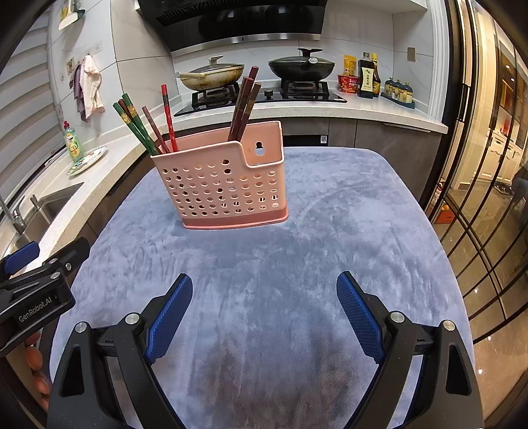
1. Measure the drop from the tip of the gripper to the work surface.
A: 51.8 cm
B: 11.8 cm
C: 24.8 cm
B
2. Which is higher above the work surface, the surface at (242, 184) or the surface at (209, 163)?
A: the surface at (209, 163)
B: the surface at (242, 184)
A
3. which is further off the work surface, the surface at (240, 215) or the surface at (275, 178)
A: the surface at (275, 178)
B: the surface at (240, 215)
A
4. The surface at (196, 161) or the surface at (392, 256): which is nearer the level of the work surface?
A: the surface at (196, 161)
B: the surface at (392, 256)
B
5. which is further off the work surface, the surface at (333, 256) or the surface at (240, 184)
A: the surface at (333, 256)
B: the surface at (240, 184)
B
